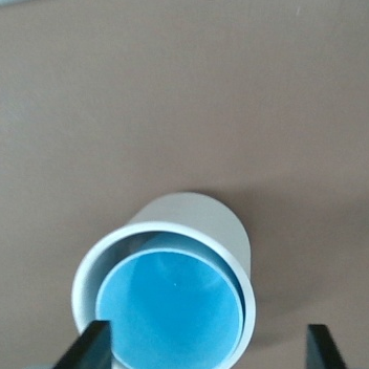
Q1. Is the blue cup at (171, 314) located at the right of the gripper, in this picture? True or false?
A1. false

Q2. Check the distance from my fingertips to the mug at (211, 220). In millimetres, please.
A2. 73

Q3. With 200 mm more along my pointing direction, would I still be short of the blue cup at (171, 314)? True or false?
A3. false

